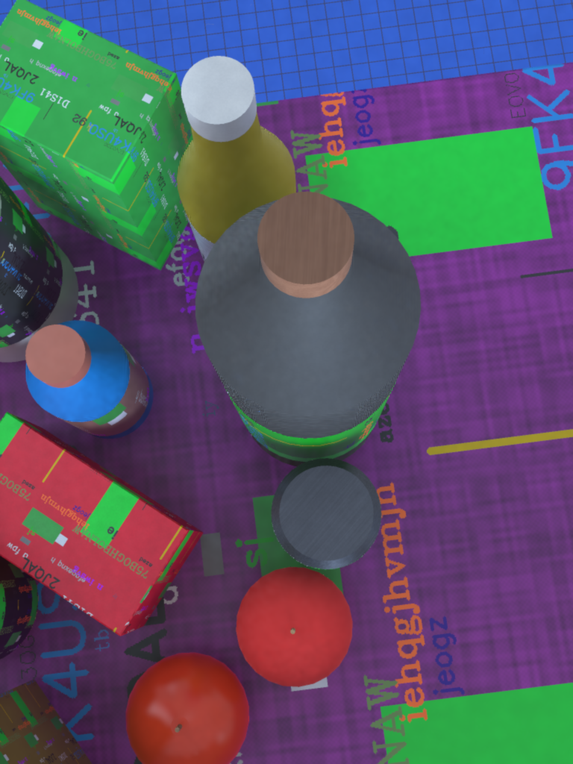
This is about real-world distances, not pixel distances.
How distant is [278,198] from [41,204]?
211 mm

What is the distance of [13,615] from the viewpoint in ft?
1.750

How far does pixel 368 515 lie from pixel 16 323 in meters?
0.234

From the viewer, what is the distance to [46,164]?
50.5cm

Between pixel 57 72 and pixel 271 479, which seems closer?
pixel 57 72

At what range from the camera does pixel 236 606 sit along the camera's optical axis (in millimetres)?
580

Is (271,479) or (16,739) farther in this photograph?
(271,479)

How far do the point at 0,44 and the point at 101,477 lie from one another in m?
0.231

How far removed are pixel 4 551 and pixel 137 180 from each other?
0.696 feet

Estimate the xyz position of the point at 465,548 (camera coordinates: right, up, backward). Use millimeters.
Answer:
(109, -101, -582)

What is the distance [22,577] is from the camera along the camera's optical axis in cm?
55.8

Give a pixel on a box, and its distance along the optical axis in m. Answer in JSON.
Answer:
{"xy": [92, 132], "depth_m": 0.474}

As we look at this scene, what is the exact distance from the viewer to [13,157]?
0.529 m

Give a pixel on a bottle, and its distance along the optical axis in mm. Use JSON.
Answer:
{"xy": [308, 322], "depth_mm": 323}

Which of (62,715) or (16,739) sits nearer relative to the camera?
(16,739)

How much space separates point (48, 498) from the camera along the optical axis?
0.522 meters

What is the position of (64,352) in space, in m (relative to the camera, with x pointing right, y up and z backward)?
(-0.110, 0.015, -0.476)

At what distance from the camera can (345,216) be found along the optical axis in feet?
0.970

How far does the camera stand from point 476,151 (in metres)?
0.627
